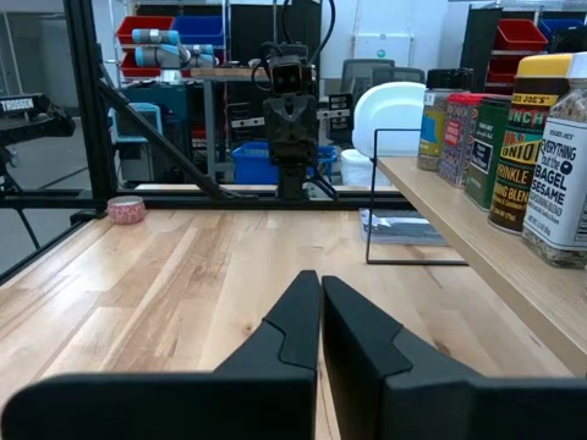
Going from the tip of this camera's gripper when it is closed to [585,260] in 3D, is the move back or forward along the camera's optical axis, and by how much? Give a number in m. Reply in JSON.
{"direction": "forward", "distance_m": 0.098}

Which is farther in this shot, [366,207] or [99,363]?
[366,207]

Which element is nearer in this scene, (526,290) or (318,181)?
(526,290)

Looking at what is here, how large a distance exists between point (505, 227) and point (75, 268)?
1.671ft

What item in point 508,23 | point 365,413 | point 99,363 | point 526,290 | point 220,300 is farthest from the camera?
point 508,23

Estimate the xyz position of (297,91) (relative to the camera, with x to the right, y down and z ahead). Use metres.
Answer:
(0.006, -0.187, 0.579)

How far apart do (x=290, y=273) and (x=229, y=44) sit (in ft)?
11.252

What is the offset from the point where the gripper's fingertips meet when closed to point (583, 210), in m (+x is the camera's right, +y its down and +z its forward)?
(0.136, -0.024, 0.090)

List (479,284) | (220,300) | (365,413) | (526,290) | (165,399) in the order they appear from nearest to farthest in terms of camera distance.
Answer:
(165,399), (365,413), (526,290), (220,300), (479,284)

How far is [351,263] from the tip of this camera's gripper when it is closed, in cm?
44.8

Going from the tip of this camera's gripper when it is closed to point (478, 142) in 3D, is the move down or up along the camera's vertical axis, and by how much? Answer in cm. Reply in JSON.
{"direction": "up", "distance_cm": 8.1}

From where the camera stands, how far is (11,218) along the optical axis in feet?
9.283

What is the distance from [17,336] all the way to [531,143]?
46.7 centimetres

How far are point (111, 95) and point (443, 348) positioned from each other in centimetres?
65.7

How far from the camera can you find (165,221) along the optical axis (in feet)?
2.282

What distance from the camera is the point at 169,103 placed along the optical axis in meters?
2.531

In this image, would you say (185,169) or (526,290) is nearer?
(526,290)

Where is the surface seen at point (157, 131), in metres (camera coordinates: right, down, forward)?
(-0.251, -0.163, 0.725)

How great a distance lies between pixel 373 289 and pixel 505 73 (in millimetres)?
3805

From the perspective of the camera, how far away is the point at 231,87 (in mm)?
2748

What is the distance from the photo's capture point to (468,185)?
33.7 cm

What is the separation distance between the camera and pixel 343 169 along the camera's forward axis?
79.95 inches

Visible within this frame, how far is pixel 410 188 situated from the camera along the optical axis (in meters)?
0.368

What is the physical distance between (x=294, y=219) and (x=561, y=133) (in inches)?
20.72

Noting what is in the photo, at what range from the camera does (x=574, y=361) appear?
0.151 meters

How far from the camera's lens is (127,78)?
2718 millimetres

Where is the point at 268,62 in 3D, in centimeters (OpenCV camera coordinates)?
(-3.9, -24.2, 61.1)
